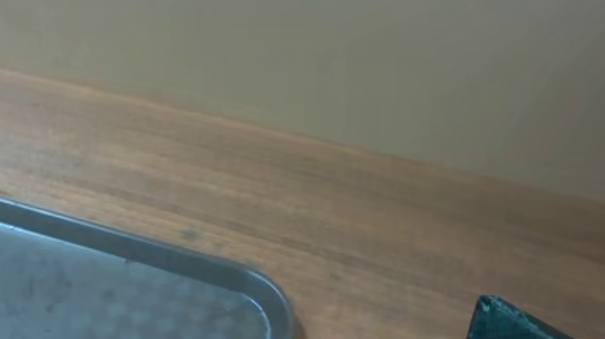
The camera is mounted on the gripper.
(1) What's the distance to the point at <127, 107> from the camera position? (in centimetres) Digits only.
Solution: 63.2
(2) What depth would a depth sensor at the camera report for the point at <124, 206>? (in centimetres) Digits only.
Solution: 43.9
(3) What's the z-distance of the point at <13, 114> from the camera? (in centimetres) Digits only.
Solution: 55.1
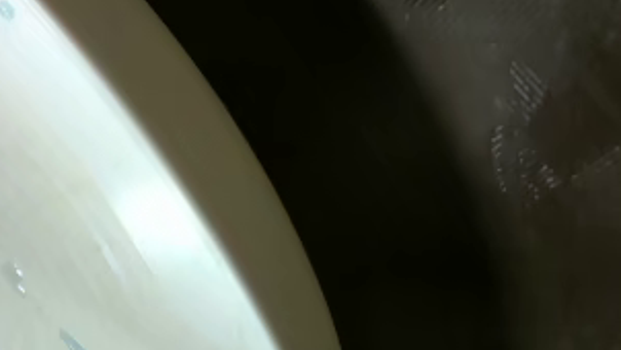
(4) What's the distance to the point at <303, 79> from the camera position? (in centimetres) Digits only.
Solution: 7.4
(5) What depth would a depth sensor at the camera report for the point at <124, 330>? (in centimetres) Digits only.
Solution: 10.3
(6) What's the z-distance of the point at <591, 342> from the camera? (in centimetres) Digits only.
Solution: 7.2
